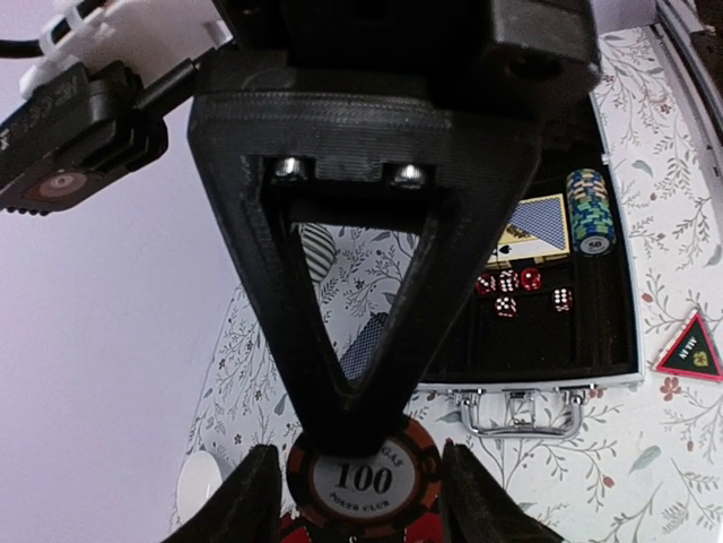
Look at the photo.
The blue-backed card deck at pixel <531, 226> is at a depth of thirty-four centimetres.
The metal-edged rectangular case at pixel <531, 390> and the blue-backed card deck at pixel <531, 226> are fifteen centimetres apart.
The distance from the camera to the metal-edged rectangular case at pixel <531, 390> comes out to twenty-nine centimetres.
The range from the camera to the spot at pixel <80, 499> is forty-one centimetres.
